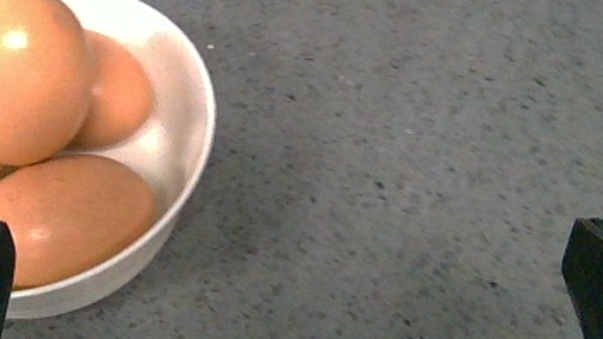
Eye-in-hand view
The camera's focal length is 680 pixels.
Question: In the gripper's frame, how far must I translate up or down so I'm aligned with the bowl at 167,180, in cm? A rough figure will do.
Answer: You'd move 7 centimeters down.

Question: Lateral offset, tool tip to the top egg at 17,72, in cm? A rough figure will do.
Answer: Just about 6 centimeters left.

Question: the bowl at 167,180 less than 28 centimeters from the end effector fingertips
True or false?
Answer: true

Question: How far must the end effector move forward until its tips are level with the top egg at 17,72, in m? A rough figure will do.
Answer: The top egg at 17,72 is 0.08 meters ahead.

